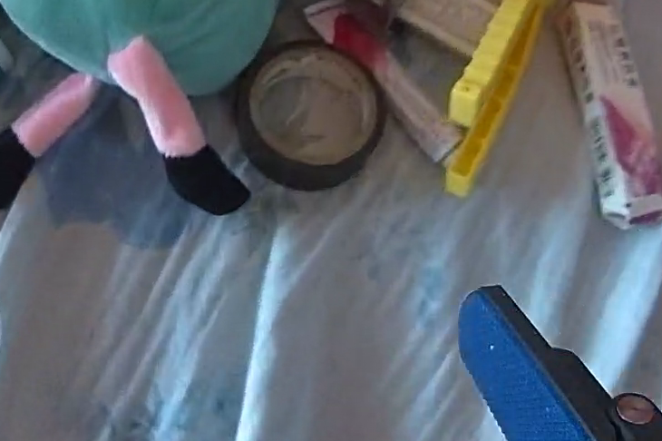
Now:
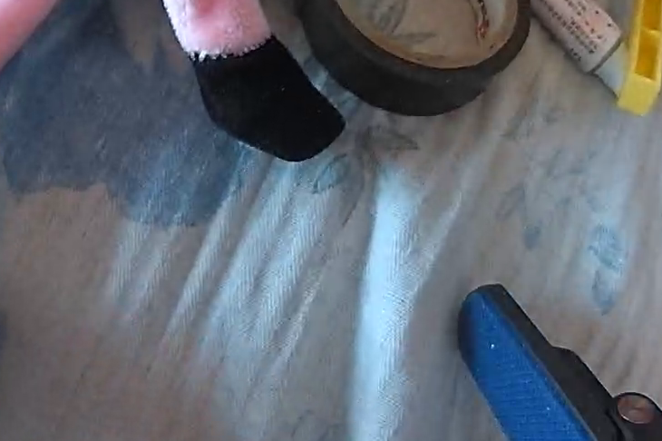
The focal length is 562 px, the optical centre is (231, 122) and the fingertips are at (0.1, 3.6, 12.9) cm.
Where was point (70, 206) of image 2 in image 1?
[88, 233]
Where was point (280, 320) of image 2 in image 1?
[206, 309]
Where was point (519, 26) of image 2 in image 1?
[372, 138]
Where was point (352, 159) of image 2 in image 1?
[259, 215]
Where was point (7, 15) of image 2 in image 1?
[55, 115]
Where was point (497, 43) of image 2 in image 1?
[354, 149]
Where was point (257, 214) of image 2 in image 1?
[200, 245]
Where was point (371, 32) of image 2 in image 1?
[275, 138]
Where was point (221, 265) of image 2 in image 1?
[176, 274]
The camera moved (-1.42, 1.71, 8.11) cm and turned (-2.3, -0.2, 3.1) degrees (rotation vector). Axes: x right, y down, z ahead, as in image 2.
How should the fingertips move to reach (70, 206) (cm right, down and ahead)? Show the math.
Match in image 1: (88, 233)
Lens distortion: too large to triangulate
Estimated depth ≈ 11.7 cm
Right of the camera ≈ -3.5 cm
Down from the camera ≈ 1.8 cm
From the fingertips = (right, down, depth) - fingertips = (-3.5, 1.8, 11.7) - (0.1, 3.6, 12.9) = (-3.6, -1.8, -1.2) cm
Would closing now pinch that exact spot? no
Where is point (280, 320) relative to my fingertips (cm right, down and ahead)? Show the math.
Match in image 1: (206, 309)
Lens distortion: small
Corrected for the turn = (206, 309) rotated by (2.3, 0.2, -3.1) degrees = (218, 285)
Parallax in x = 218 - 280 = -62 px
Pixels from centre = 218 - 231 = -13 px
Depth = (focal length · move right - pixels from centre · move ahead) / parallax = (562 · (-1.42) - (-13) · 8.11) / (-62) = (-798.04 - (-105.43)) / (-62) = -692.61 / (-62) = 11.2 cm
Right of the camera ≈ 1.0 cm
Down from the camera ≈ 4.1 cm
From the fingertips = (right, down, depth) - fingertips = (1.0, 4.1, 11.2) - (0.1, 3.6, 12.9) = (0.9, 0.5, -1.7) cm
Would closing now pinch that exact spot? yes
